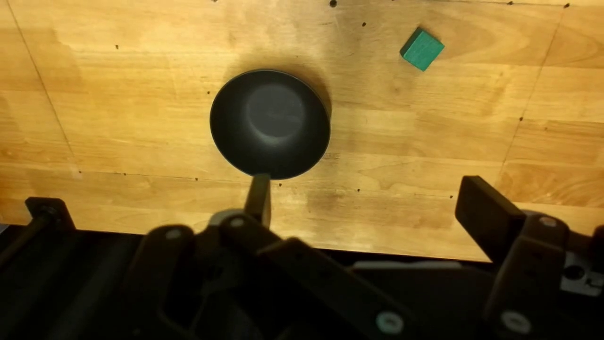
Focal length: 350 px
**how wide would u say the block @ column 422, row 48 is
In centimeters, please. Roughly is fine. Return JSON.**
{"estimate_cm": 4}

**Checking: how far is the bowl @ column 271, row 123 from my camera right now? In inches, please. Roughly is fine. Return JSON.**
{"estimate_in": 22}

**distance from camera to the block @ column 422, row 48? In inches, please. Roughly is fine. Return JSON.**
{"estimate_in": 18}

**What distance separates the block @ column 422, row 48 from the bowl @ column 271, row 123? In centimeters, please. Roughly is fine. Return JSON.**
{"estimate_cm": 24}

